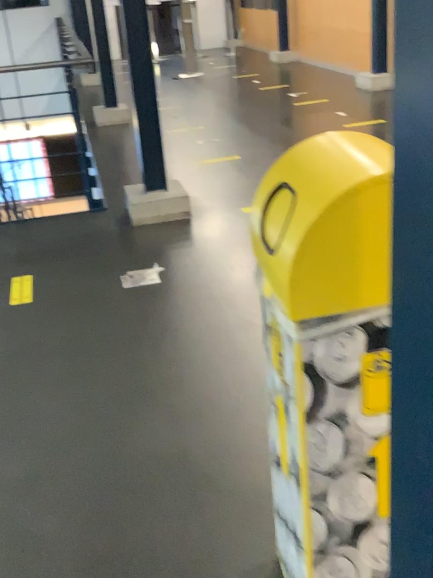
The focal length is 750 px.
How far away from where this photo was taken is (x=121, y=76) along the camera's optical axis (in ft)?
15.4

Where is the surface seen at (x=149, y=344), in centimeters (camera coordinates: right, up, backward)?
(-28, -24, -318)

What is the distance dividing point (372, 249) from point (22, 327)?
259cm

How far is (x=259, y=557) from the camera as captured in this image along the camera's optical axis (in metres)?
1.93

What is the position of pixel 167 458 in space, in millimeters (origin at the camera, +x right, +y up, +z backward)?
(-156, -539, -2401)

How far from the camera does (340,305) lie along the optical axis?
1.28 metres

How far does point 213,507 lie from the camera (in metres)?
2.14

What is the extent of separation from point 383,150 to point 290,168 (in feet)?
0.99

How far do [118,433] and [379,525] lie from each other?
1.40 metres

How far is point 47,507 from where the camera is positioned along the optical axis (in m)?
2.21

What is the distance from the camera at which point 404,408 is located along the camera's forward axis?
109 centimetres

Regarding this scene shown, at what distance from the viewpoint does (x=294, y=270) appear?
1413 mm

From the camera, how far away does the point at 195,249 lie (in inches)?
167

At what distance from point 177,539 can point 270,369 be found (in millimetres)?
687

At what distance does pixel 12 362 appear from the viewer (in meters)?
3.13

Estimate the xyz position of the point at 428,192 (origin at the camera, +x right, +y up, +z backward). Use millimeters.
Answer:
(260, 118, -930)
